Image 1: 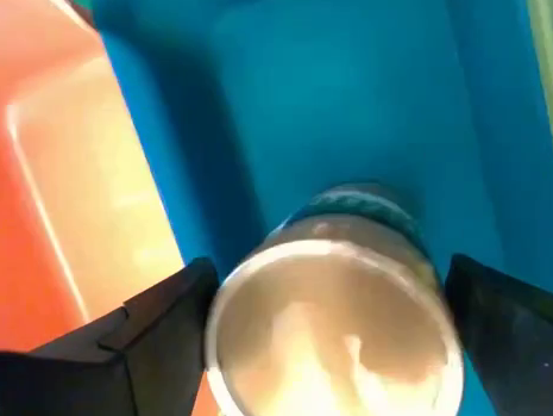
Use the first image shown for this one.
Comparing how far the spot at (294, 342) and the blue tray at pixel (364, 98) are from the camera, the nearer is the spot at (294, 342).
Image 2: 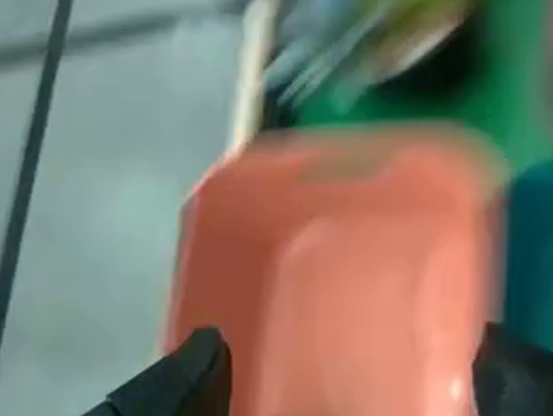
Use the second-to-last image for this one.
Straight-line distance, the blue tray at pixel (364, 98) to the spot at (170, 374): 14 centimetres.
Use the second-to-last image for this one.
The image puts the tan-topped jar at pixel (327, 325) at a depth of 8 centimetres.
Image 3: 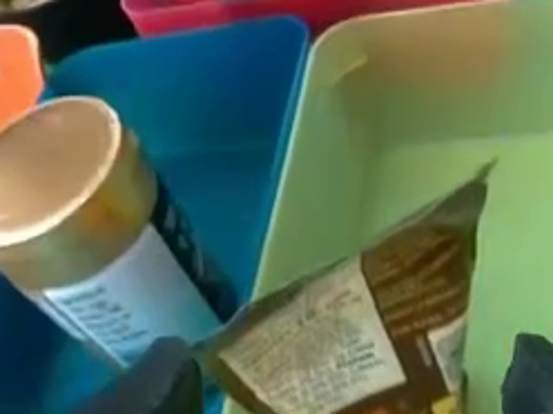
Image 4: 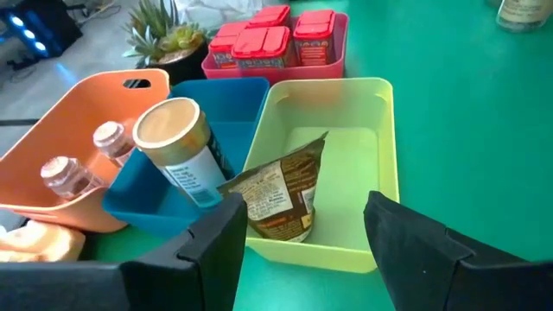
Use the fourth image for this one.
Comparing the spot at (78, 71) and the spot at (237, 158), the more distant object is the spot at (78, 71).
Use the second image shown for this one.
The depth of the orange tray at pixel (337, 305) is 31 centimetres.
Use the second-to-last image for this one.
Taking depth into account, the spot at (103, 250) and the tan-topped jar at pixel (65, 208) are 2 centimetres apart.
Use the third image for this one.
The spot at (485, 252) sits 30 centimetres from the camera.
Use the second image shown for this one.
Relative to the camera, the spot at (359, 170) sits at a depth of 28 centimetres.
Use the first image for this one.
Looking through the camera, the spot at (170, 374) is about 7 centimetres away.
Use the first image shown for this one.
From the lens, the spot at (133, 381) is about 6 centimetres away.
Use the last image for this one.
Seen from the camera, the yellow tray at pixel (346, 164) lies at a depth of 32 centimetres.
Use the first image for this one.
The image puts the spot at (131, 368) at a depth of 6 centimetres.
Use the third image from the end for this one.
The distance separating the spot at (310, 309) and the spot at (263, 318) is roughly 3 centimetres.
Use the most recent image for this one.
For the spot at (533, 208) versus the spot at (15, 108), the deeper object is the spot at (15, 108).
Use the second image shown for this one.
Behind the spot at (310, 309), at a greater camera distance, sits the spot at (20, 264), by 120 centimetres.
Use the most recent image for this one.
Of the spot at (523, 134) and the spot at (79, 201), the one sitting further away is the spot at (523, 134).
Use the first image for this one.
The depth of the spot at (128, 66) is 16 centimetres.
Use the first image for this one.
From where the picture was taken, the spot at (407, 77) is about 16 centimetres away.
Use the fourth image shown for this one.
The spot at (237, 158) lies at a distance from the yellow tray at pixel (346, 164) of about 14 centimetres.
